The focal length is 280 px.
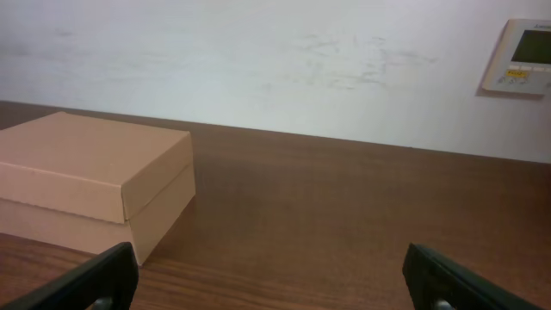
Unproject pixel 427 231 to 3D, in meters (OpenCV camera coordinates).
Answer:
(0.208, 0.104, 0.373)

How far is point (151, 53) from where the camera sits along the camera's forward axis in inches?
23.13

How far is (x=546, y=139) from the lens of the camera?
0.564 meters

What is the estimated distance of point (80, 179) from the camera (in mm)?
250

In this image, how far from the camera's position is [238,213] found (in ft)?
1.234

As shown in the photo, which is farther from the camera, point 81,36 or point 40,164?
point 81,36

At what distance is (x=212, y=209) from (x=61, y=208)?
168 mm

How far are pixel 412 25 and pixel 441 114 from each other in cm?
18.9

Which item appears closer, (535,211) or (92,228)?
(92,228)

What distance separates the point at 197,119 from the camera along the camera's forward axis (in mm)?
646

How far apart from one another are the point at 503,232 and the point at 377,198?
6.62 inches

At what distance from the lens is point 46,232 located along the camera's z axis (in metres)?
0.303

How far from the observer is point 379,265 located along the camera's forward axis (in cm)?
31.6

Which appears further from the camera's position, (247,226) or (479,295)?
(247,226)

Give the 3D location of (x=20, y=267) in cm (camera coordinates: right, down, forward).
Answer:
(-25.8, 11.6, 28.3)

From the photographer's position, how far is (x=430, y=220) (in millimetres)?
394

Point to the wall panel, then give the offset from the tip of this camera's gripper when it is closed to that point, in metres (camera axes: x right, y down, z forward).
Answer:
(521,56), offset (0.439, -0.207, 0.394)

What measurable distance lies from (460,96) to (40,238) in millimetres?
705
